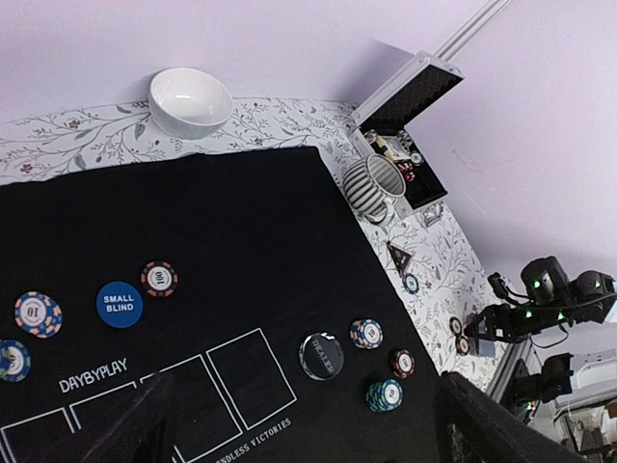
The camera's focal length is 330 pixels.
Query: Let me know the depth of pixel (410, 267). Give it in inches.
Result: Approximately 22.3 inches.
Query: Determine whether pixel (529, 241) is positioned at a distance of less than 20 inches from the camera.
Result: No.
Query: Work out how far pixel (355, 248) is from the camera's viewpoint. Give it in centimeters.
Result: Approximately 51.2 centimeters.
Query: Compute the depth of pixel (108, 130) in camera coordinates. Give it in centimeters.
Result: Approximately 37.2 centimeters.
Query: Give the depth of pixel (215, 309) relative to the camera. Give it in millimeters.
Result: Approximately 345 millimeters.
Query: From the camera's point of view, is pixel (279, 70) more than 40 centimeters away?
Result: Yes.
